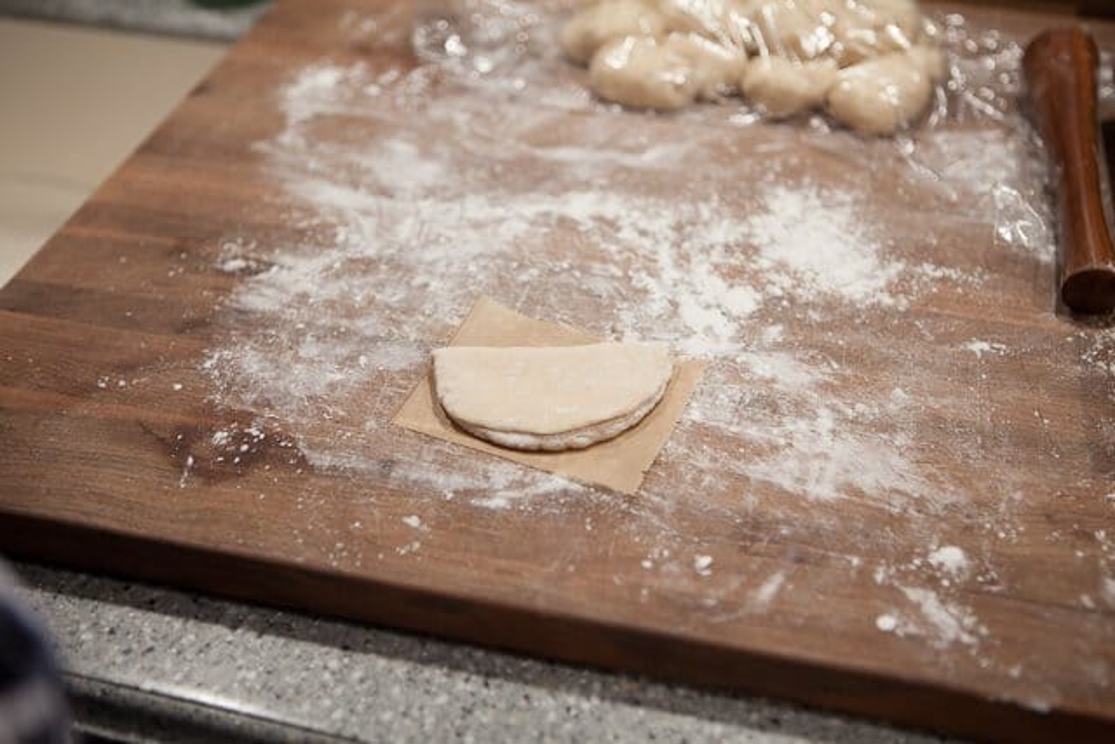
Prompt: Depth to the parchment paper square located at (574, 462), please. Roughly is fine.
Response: 62 centimeters.

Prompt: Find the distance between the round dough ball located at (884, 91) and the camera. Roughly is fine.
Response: 77 centimeters.

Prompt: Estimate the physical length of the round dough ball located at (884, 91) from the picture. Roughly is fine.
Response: 6 centimeters.

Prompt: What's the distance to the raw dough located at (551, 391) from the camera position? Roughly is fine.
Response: 63 centimeters.

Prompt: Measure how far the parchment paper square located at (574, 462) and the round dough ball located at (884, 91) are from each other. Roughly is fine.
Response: 28 centimeters.

